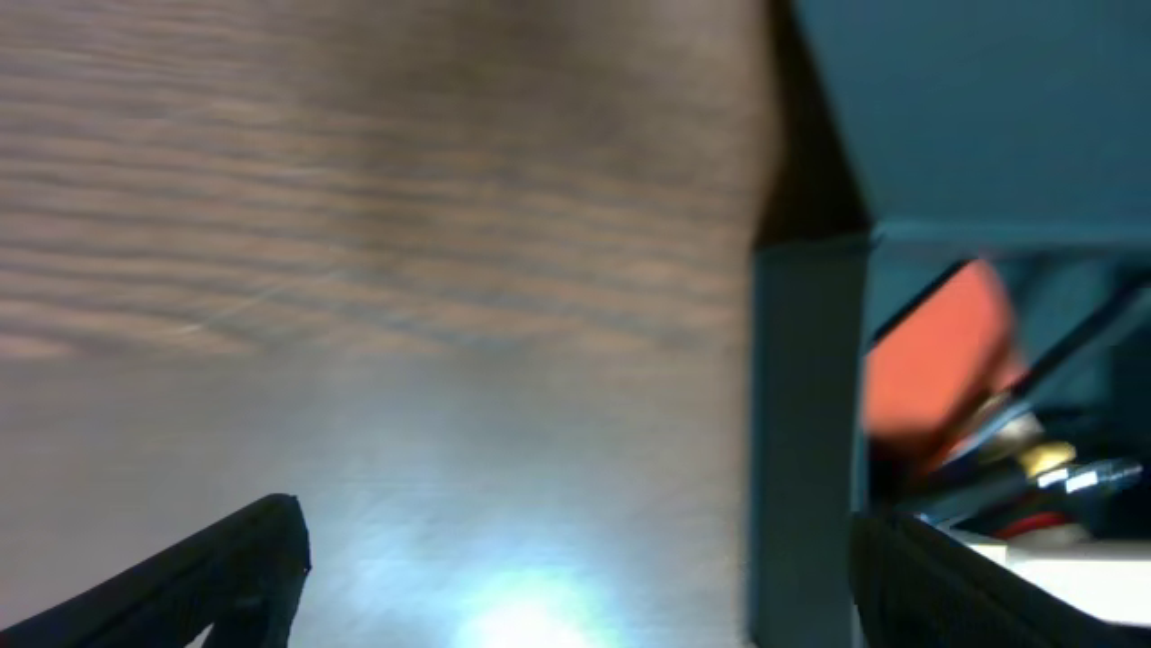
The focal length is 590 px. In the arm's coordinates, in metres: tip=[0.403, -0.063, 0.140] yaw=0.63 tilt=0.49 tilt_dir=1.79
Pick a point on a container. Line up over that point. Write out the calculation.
Container: pixel (811, 414)
Going straight down, the gripper lands at: (503, 400)
Gap right in the picture ~ 0.107 m
Gap up in the picture ~ 0.001 m
Picture right, in the arm's axes = (cos(yaw), sin(yaw)) = (cos(0.63), sin(0.63)) = (0.808, 0.589)
Picture up, in the arm's axes = (-sin(yaw), cos(yaw)) = (-0.589, 0.808)
Move = gap right * picture right + gap up * picture up = 0.107 * (0.808, 0.589) + 0.001 * (-0.589, 0.808) = (0.086, 0.064) m
Goal = tip + move = (0.403, -0.063) + (0.086, 0.064) = (0.489, 0.001) m
Length of the move = sqrt(0.086**2 + 0.064**2) = 0.107 m
Lined up to begin with (within 0.02 m)? 0.107 >= 0.02, so no
